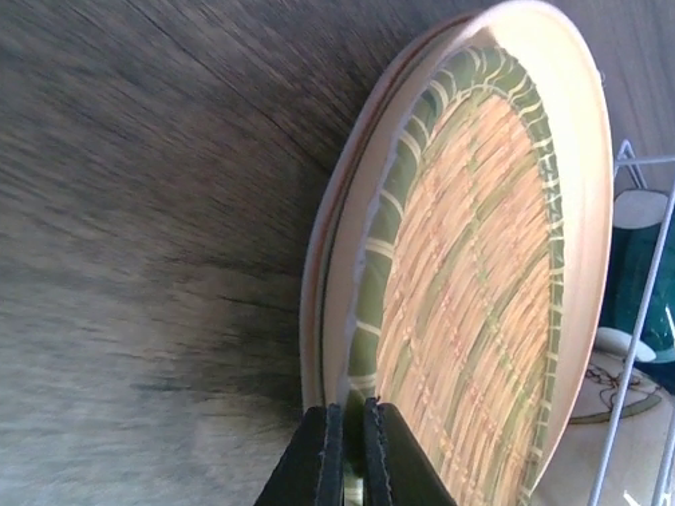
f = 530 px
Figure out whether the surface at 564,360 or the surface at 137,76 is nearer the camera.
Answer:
the surface at 137,76
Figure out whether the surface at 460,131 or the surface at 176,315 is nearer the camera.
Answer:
the surface at 176,315
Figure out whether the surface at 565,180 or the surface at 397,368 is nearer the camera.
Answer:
the surface at 397,368
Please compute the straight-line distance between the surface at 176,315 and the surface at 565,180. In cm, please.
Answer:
approximately 17.1 centimeters
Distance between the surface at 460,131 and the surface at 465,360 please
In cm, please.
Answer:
approximately 8.2 centimeters
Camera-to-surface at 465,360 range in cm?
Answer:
approximately 18.9 centimeters
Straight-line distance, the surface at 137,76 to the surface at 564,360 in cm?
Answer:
approximately 21.2 centimeters
